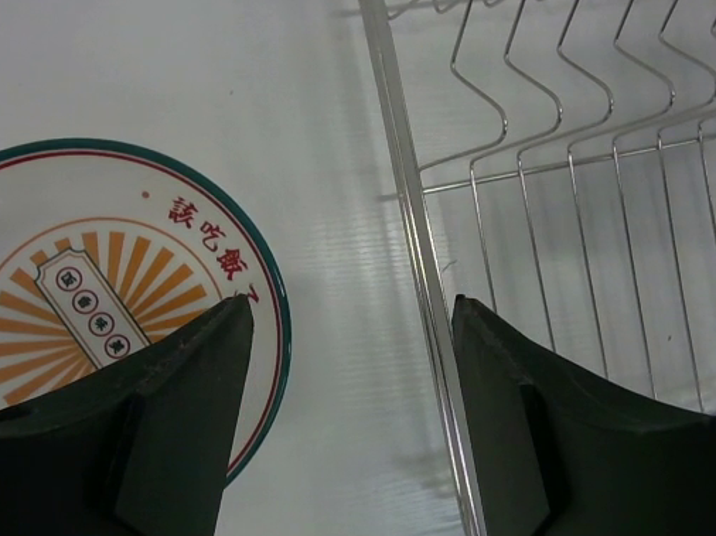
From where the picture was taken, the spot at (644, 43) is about 34.3 cm away.
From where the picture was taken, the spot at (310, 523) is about 31.2 cm away.
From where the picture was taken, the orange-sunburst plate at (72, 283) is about 28.5 cm away.
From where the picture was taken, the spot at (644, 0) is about 34.2 cm away.
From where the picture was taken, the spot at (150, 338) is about 29.2 cm away.
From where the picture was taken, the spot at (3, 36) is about 27.7 cm away.
